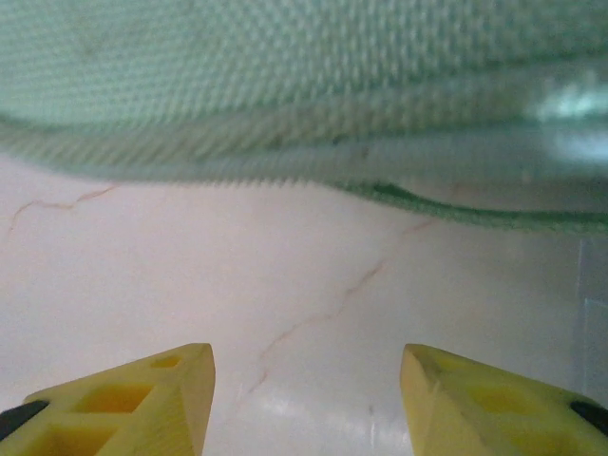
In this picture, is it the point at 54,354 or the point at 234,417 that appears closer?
the point at 234,417

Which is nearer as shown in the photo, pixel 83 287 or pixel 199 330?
pixel 199 330

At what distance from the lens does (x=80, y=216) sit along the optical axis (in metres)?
0.18

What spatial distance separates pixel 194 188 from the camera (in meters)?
0.15

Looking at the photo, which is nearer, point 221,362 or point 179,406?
point 179,406

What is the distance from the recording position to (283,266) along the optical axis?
0.14 m

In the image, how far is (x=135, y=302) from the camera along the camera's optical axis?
6.76 inches

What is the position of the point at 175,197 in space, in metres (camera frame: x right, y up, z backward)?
(-0.054, 0.013, -0.157)

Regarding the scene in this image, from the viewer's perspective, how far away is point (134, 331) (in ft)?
0.57

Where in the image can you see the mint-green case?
[285, 76]

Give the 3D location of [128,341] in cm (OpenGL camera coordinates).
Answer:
(-8.2, -5.4, -17.6)

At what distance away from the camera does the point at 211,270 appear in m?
0.15

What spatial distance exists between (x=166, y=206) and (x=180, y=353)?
90mm

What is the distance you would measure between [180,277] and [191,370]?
0.09 meters

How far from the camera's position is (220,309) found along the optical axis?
0.15 m

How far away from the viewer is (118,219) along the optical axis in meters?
0.17

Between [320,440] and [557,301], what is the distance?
9.7 cm

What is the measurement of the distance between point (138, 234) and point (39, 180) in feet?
0.23
